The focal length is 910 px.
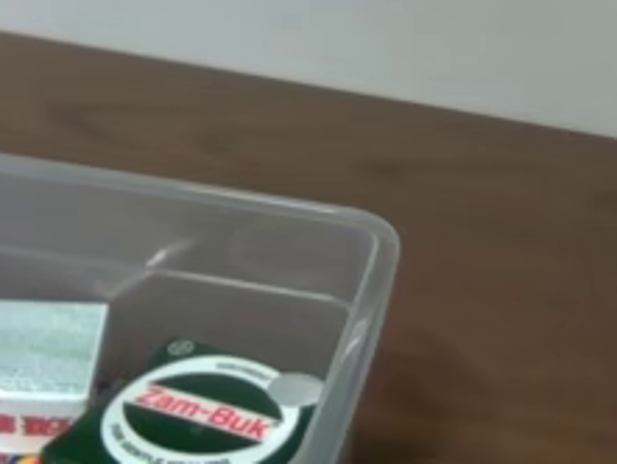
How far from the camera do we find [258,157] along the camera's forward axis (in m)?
0.53

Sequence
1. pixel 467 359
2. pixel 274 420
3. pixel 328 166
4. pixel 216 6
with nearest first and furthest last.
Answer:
pixel 274 420
pixel 467 359
pixel 328 166
pixel 216 6

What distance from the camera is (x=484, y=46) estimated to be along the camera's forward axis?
22.75 inches

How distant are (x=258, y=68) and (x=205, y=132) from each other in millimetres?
104

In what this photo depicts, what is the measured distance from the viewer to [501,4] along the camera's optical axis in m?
0.56

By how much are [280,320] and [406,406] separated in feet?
0.24

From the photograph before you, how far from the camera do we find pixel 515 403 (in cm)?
35.7

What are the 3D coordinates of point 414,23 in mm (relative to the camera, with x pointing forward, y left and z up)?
(588, -70, 135)

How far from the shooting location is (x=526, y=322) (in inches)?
15.88

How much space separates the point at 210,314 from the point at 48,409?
0.07m

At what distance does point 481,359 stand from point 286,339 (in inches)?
4.07

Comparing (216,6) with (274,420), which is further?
(216,6)

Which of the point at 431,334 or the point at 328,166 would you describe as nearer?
the point at 431,334

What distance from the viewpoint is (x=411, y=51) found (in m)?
0.60

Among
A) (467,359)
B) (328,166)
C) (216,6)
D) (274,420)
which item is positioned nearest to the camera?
(274,420)

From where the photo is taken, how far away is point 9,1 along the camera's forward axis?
0.69 metres

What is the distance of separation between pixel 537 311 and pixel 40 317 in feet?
0.70

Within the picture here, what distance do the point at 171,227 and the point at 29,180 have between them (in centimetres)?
4.9

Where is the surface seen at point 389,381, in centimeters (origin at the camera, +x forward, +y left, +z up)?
(36.9, -3.4, -6.1)

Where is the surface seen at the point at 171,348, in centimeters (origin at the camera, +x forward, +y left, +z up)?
(30.9, 4.2, -3.8)

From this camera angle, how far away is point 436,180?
0.52 metres

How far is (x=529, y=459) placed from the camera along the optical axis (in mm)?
330
